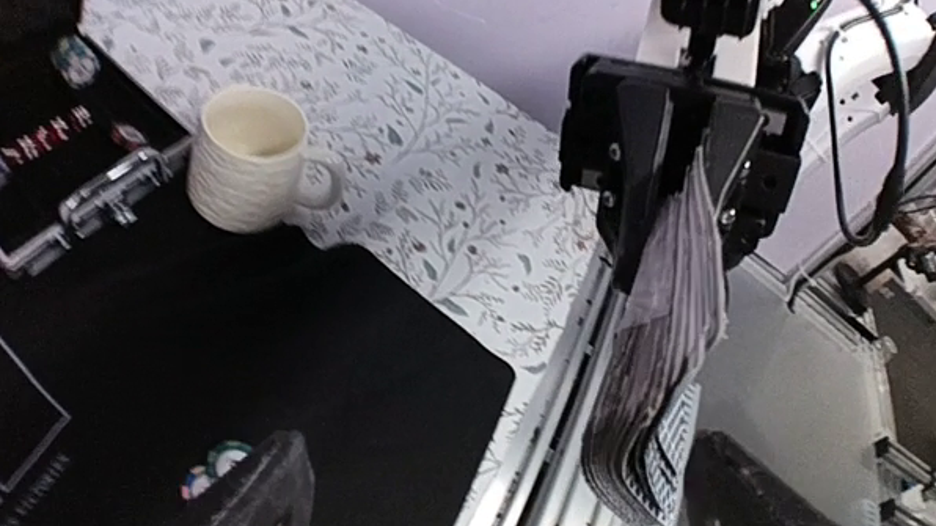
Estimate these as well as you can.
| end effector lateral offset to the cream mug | 18 cm to the left. |
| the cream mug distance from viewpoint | 38 cm. |
